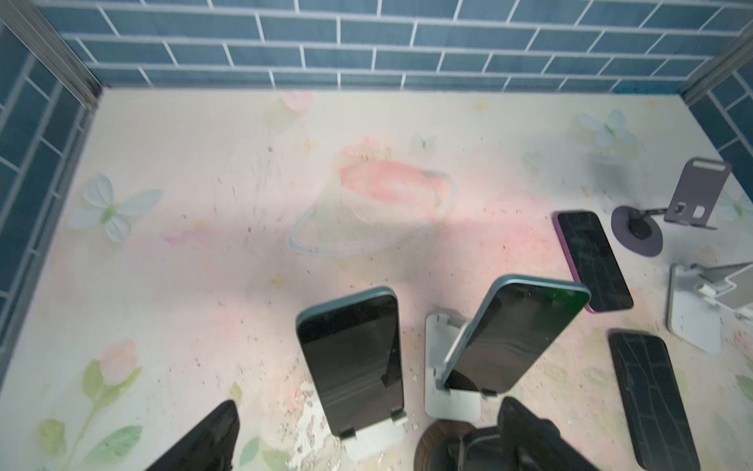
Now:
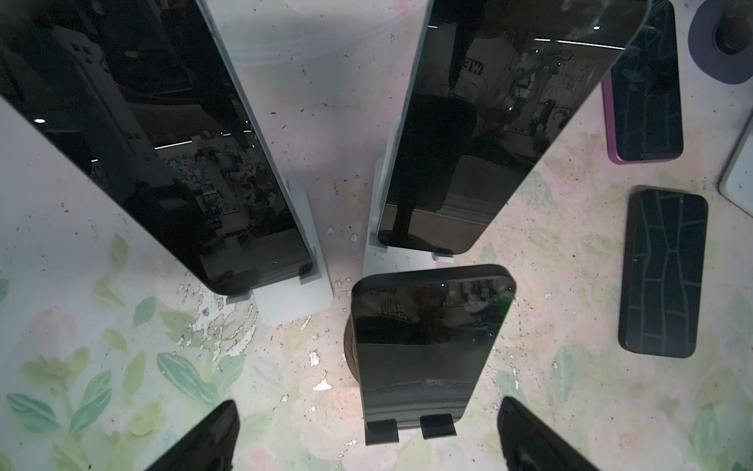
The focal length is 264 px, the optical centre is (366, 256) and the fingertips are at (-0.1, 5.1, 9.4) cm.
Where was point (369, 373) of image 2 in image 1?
out of view
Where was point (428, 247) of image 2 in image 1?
[478, 389]
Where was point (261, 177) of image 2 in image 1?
[394, 361]
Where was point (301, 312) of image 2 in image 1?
[378, 447]
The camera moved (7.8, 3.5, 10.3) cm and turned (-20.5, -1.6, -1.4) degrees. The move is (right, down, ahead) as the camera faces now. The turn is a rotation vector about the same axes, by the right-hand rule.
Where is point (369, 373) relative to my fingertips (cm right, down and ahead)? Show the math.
Same point in image 1: out of view, so can't triangulate
Depth: about 14.2 cm
Right of the camera: about 0.2 cm
Down from the camera: about 5.8 cm
From the fingertips = (right, down, depth) - fingertips = (0.2, 5.8, 14.2) - (-0.1, 5.1, 9.4) = (0.3, 0.7, 4.8) cm
If I closed now, would that point be between the fingertips? no
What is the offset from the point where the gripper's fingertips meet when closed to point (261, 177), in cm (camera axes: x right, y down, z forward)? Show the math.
Same point in image 1: (394, 361)
Lens distortion: small
Without the rotation = (394, 361) rotated by (20.5, 1.6, 1.4) degrees = (398, 262)
Shift in x = 398 - 261 = 137 px
Pixels from centre = 398 - 366 = 32 px
Depth = (focal length * move right - pixels from centre * move ahead) / shift = (264 * 7.8 - 32 * 10.3) / 137 = (2059.2 - 329.6) / 137 = 1729.6 / 137 = 12.6 cm
Right of the camera: about -5.0 cm
Down from the camera: about -3.5 cm
From the fingertips = (right, down, depth) - fingertips = (-5.0, -3.5, 12.6) - (-0.1, 5.1, 9.4) = (-4.9, -8.6, 3.2) cm
If I closed now, would that point be between the fingertips? no
